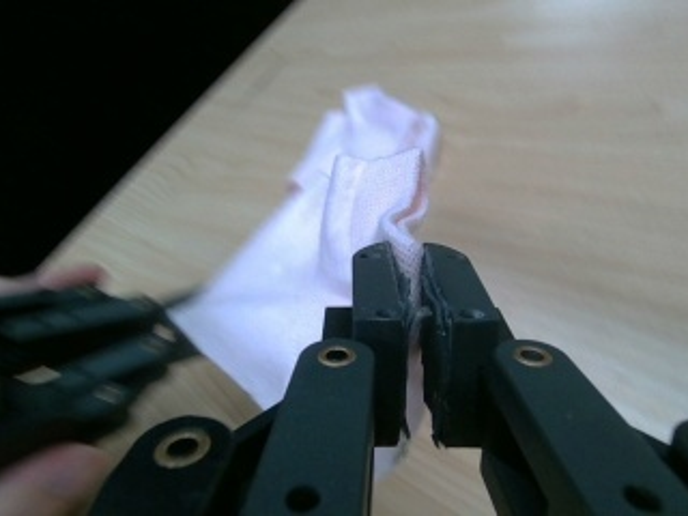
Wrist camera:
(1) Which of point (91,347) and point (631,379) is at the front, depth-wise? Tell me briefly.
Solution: Of point (91,347) and point (631,379), the lower depth value goes to point (631,379).
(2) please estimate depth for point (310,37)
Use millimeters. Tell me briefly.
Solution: From the lens, point (310,37) is about 468mm away.
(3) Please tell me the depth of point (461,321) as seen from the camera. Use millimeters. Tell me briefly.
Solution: The z-distance from the camera to point (461,321) is 75mm.
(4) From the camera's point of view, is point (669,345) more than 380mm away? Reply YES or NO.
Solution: NO
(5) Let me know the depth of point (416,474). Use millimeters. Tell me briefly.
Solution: Point (416,474) lies at roughly 179mm from the camera.
